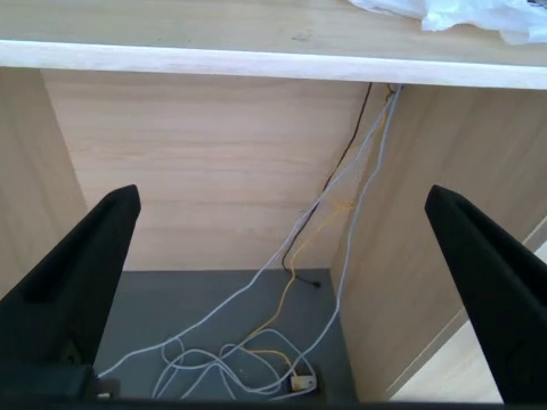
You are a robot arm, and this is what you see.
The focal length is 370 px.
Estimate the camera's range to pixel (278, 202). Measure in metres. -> About 1.02 m.
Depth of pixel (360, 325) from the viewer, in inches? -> The depth is 39 in.
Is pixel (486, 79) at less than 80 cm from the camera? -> yes
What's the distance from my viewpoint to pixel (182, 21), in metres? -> About 0.29 m from the camera.
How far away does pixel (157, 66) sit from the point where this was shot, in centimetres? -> Close to 28 cm.
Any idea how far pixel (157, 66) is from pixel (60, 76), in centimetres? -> The distance is about 57 cm.
